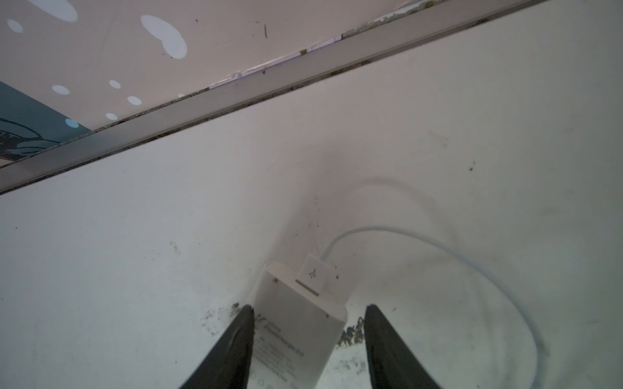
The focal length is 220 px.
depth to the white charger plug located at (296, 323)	10 cm.
